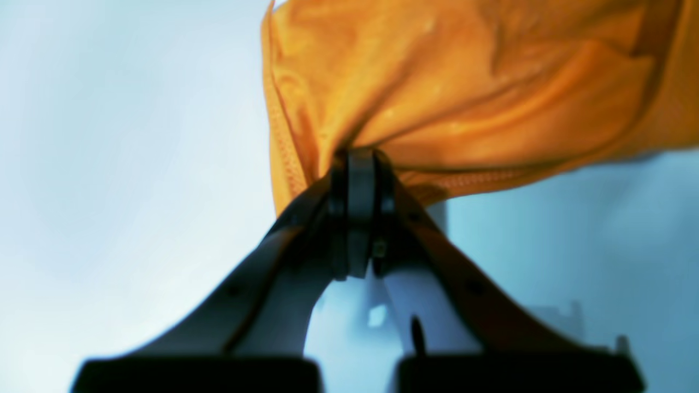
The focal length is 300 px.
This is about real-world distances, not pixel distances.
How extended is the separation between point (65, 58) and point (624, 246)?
26.8 cm

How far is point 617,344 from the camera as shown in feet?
0.39

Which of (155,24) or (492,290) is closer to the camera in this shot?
(492,290)

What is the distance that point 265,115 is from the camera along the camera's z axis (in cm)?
13.1

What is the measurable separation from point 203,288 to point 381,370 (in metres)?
0.09

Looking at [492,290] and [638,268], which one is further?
[638,268]

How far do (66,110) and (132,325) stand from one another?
0.356 feet

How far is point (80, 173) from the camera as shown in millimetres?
140

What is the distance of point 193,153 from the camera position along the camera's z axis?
13.4cm

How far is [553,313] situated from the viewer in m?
0.12

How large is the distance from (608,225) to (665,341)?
5.2 centimetres

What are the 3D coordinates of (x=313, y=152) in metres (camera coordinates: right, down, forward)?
(-0.017, -0.020, 0.122)

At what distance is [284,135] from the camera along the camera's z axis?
0.388 feet

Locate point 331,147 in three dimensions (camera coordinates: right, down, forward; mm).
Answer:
(-9, -21, 119)

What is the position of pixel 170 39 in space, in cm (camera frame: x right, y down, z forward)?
(-8.6, -7.5, 13.7)

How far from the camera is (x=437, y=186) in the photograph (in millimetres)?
121

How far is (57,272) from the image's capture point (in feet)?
0.46

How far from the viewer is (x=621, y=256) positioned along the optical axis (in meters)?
0.12

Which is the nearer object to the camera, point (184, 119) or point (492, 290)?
point (492, 290)

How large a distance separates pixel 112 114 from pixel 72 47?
4.2 centimetres

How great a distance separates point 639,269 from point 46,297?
266mm
